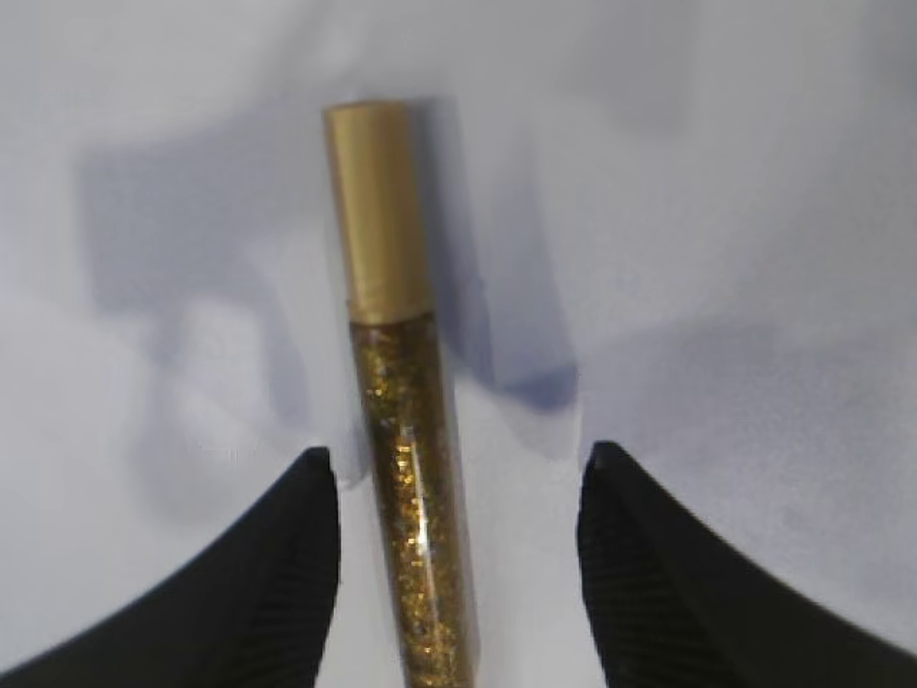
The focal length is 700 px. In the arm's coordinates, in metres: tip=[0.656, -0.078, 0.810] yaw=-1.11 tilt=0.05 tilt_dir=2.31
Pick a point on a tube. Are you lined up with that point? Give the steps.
Tube: pixel (399, 432)
Spot straight below the gripper: (455, 464)
Offset right in the image ≈ -0.009 m
Offset up in the image ≈ 0.009 m
Image right, in the arm's axes = (cos(yaw), sin(yaw)) = (cos(-1.11), sin(-1.11)) = (0.445, -0.896)
Image up, in the arm's axes = (-sin(yaw), cos(yaw)) = (0.896, 0.445)
Move = offset right × image right + offset up × image up = -0.009 × (0.445, -0.896) + 0.009 × (0.896, 0.445) = (0.004, 0.012) m
Goal = tip + move = (0.656, -0.078) + (0.004, 0.012) = (0.660, -0.066) m
Distance to move = √(0.004² + 0.012²) = 0.013 m
Lined up (within 0.02 m)? 0.013 < 0.02, so yes
